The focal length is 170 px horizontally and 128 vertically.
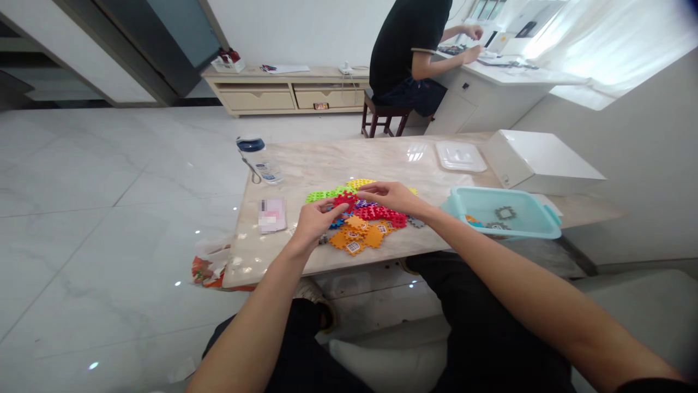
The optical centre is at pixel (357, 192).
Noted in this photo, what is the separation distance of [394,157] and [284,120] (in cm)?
143.9

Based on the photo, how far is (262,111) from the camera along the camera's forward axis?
5.255 ft

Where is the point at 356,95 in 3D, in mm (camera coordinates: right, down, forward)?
(-10, -1215, 1622)

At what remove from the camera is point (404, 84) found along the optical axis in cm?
97.9

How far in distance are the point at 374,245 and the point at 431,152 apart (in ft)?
2.03

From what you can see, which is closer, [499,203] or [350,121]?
[499,203]

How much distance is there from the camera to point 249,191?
58.7cm

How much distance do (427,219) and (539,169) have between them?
56.9cm

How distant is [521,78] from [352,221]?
1146mm

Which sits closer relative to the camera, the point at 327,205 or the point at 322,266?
the point at 327,205

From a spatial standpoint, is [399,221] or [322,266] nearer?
[322,266]

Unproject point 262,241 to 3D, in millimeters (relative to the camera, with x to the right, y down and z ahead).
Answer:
(-259, 172, 468)

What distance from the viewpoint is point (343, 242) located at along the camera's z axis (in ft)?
1.56

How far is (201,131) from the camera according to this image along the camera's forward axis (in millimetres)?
1542

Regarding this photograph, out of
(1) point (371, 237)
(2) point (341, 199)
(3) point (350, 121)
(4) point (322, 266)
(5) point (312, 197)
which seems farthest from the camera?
(3) point (350, 121)

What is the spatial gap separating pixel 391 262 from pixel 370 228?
513 mm

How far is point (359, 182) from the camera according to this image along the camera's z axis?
2.055 feet

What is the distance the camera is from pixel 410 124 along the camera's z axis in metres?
1.51

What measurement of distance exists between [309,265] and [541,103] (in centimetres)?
147.5

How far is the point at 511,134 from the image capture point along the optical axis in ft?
2.33

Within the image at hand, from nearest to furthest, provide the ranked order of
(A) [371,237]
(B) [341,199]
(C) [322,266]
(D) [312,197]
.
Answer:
(B) [341,199]
(C) [322,266]
(A) [371,237]
(D) [312,197]

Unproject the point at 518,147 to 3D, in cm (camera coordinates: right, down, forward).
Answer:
(60.3, -22.6, 64.6)

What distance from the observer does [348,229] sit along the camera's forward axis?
1.638 ft
